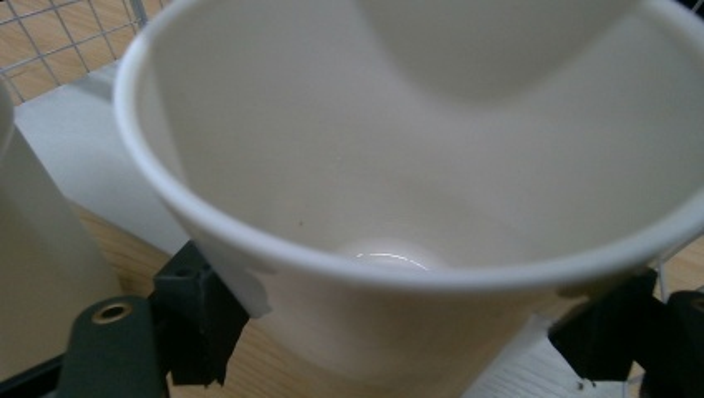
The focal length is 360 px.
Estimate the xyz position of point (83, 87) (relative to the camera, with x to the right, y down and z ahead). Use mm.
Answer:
(-201, -84, 269)

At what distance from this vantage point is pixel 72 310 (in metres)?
0.119

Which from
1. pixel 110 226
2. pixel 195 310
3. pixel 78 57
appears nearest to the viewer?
pixel 195 310

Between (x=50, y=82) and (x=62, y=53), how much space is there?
1.68 inches

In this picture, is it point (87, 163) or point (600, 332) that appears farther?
point (87, 163)

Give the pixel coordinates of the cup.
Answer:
(399, 166)

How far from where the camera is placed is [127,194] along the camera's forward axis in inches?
8.05

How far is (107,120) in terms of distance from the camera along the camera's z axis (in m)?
0.245

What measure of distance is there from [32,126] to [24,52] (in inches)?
4.88

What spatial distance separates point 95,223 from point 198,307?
18.2cm

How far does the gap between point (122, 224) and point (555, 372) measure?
22.3 cm

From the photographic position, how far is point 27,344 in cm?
11.1

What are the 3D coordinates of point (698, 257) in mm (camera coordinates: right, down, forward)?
(211, 36, 218)

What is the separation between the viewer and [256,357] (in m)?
0.164

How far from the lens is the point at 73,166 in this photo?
0.216 m

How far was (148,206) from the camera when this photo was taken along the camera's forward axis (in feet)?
0.654

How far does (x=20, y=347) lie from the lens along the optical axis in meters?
0.109

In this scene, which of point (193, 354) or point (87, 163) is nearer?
point (193, 354)
